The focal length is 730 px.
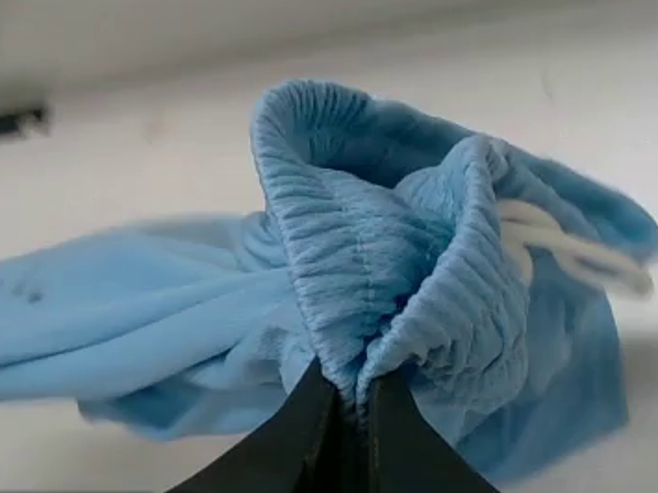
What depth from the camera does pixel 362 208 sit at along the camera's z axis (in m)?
0.15

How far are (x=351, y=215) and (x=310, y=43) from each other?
1.650 ft

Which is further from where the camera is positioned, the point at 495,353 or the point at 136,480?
the point at 136,480

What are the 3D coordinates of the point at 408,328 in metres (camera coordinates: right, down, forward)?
(0.014, 0.014, 0.125)

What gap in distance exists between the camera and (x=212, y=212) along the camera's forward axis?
0.67m

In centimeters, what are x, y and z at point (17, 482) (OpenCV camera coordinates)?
(-30.1, 23.0, 71.6)

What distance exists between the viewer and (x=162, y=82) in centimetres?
72.3

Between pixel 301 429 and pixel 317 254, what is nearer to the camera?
pixel 301 429

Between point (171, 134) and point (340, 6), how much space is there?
24.1 centimetres

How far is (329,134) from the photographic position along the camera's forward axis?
0.17m

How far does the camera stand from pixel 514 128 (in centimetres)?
54.2

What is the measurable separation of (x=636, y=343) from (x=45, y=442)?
54.9cm

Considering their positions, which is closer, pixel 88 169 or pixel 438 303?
pixel 438 303

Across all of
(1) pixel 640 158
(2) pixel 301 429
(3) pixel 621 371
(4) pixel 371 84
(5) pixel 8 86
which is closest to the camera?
(2) pixel 301 429

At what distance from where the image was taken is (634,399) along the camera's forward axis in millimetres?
452

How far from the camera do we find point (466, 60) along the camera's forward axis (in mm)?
578

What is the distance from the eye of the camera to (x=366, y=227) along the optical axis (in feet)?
0.47

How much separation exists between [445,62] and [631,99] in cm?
15.2

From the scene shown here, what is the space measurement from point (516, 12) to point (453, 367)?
1.521 ft

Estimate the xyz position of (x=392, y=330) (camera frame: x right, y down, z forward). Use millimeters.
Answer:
(11, 15, 126)

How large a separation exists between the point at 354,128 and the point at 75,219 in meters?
0.65

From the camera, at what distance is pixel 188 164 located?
2.304ft

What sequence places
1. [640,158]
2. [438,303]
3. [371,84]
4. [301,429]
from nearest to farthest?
[301,429] < [438,303] < [640,158] < [371,84]
